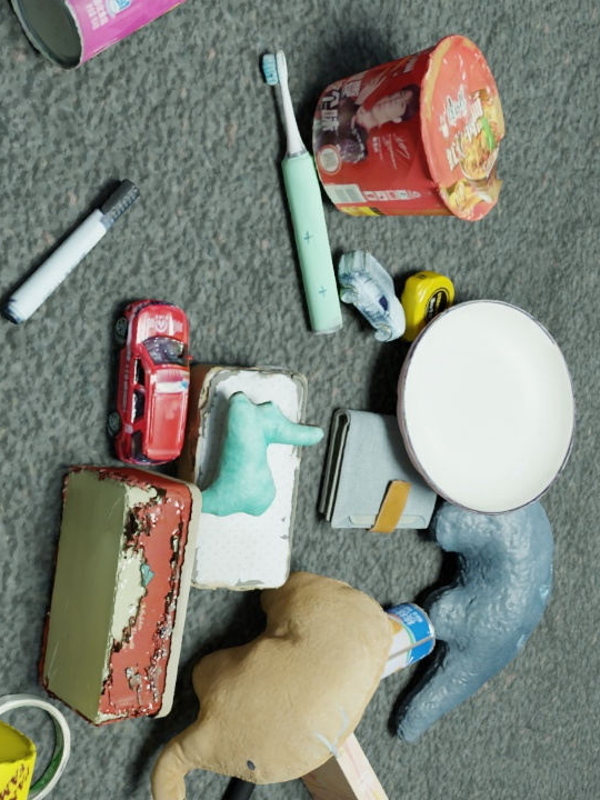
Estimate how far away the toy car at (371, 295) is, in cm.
85.6
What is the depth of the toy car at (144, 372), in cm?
73.3
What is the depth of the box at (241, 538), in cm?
77.2
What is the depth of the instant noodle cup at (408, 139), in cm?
79.3
